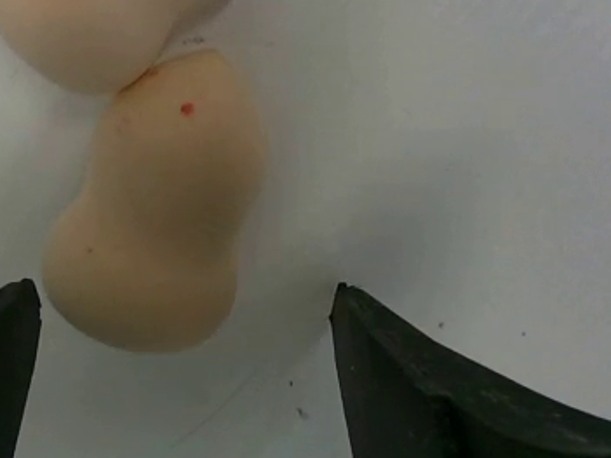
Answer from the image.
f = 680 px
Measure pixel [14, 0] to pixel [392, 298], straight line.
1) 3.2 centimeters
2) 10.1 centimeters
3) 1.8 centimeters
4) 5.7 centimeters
2
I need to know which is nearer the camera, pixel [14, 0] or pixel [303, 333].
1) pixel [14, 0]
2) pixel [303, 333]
1
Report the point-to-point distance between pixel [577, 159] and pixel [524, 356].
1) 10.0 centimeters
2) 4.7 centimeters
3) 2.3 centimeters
2
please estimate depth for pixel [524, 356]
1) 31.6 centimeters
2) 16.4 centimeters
2
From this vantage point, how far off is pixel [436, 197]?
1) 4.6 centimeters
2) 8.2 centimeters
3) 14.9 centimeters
3
